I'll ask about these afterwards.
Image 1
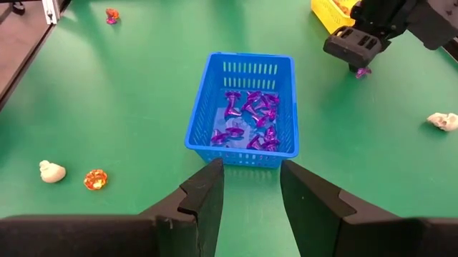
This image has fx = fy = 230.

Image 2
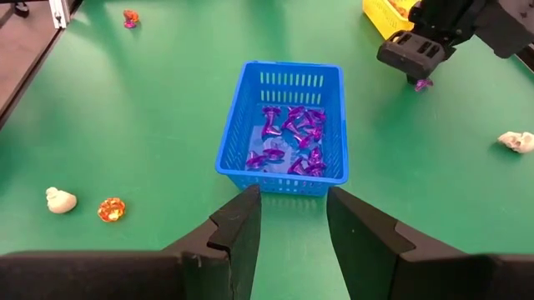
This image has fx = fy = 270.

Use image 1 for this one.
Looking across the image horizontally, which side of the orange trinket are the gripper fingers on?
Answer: right
